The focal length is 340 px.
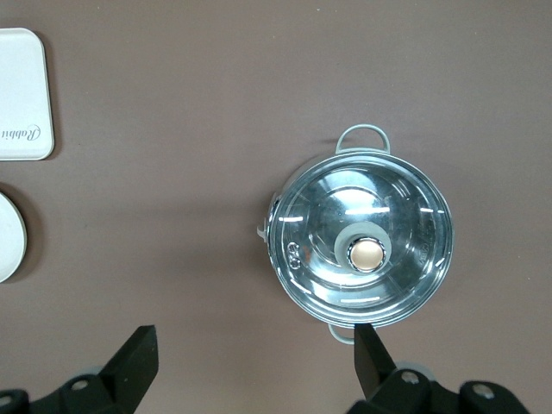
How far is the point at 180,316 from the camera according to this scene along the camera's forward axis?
0.611 metres

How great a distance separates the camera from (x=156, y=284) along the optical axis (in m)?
0.606

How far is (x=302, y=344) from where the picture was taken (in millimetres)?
600

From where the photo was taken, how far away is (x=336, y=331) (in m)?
0.550

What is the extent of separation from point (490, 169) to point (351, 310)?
0.322 meters

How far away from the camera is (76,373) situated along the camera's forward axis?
64.6 centimetres

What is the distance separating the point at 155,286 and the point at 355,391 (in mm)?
412

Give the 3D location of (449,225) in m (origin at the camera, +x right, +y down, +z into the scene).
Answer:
(0.230, 0.023, 0.445)

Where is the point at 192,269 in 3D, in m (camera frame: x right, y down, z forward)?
(-0.153, 0.110, 0.597)

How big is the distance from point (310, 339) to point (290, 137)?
0.357 meters

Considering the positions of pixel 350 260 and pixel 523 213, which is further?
pixel 523 213

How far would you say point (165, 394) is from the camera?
0.635 m

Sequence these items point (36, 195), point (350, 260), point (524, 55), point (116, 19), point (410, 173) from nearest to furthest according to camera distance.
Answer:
point (350, 260)
point (410, 173)
point (524, 55)
point (116, 19)
point (36, 195)

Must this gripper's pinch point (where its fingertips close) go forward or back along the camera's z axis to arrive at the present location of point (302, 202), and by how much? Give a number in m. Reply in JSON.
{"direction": "forward", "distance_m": 0.350}

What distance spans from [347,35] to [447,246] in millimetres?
352

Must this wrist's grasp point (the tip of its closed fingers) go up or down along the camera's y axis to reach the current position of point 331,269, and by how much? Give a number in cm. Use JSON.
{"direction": "down", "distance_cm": 3.5}

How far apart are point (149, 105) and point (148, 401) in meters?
0.554

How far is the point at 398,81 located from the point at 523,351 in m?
0.508

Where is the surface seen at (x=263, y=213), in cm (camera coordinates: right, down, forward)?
(-2.5, 0.9, 57.4)

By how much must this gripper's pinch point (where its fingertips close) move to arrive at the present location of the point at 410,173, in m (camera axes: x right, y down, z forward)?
(0.184, -0.105, 0.274)

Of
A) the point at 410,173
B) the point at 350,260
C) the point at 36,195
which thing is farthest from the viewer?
the point at 36,195

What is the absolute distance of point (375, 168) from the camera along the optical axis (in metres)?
0.470

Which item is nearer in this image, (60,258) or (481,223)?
(481,223)

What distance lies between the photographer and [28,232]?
611 millimetres

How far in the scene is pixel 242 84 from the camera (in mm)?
545

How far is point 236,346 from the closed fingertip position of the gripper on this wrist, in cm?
49.1

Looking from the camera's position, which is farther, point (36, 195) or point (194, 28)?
point (36, 195)
